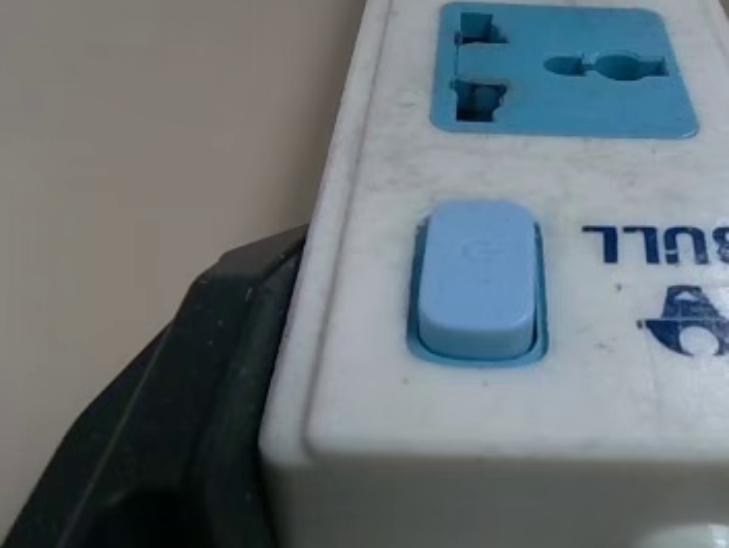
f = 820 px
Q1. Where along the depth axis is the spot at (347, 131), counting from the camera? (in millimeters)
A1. 100 mm from the camera.

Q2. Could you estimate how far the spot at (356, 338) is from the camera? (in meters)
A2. Close to 0.075 m.

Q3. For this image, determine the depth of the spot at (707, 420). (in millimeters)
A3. 67 mm, roughly.

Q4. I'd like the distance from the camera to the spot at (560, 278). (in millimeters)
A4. Somewhere near 79 mm.

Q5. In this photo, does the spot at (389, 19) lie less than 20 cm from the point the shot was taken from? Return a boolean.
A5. True

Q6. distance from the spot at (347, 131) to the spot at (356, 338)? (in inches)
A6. I get 1.4 in.

